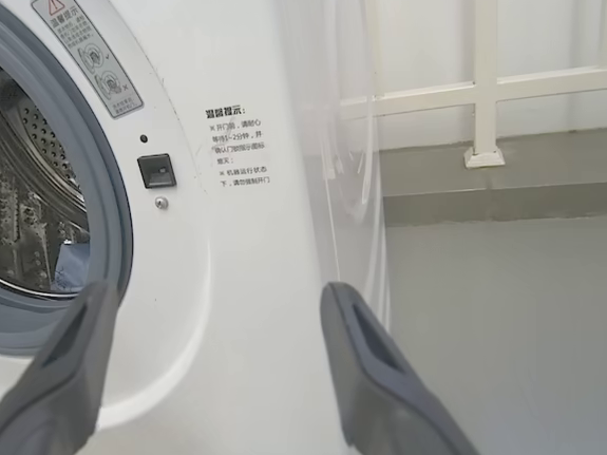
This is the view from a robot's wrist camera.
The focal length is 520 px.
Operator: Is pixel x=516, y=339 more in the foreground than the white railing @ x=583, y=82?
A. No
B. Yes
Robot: B.
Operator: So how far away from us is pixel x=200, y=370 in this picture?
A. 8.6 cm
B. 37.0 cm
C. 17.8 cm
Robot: B.
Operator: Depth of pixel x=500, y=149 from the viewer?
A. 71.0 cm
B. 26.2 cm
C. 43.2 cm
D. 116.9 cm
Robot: D.
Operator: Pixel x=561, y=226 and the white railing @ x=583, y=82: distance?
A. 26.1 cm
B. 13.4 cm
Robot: A.
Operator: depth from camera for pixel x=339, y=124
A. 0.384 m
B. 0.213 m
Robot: A.
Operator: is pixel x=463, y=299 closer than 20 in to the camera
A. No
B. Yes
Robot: A.
